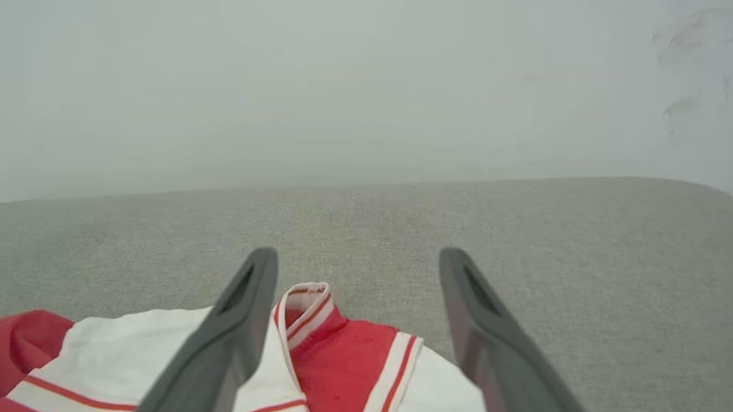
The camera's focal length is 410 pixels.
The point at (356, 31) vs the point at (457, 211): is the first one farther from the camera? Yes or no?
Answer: yes
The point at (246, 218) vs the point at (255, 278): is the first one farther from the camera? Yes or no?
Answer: yes
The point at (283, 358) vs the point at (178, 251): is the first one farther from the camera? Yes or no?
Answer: no
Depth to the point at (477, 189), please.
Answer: 45.8 cm
